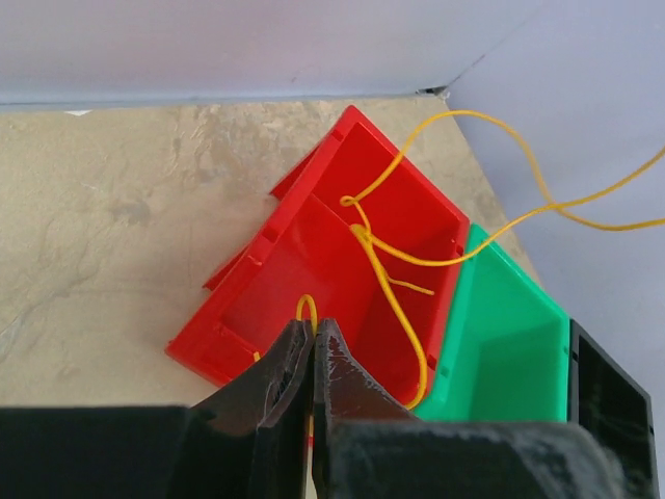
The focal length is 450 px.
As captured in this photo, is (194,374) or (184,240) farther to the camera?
(184,240)

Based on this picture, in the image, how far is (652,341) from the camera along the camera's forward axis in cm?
47.5

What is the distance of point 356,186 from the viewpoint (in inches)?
12.70

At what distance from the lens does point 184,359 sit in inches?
8.50

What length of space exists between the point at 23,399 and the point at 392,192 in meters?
0.24

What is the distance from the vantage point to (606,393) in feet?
1.26

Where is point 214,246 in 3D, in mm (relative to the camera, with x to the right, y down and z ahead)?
(-74, -2, 283)

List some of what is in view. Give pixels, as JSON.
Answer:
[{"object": "yellow cable", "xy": [366, 238]}]

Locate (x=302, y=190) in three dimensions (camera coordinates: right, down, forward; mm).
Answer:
(-16, -31, 236)

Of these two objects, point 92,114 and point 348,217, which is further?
point 348,217

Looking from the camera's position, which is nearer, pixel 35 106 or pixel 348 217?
pixel 35 106

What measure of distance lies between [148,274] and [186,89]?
0.465ft

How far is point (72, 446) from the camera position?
3.1 cm

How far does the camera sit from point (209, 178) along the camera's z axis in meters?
0.30

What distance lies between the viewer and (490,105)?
1.771 ft

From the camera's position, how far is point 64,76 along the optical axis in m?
0.25

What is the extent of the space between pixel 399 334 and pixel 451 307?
1.44 inches

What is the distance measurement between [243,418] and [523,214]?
1.755 ft
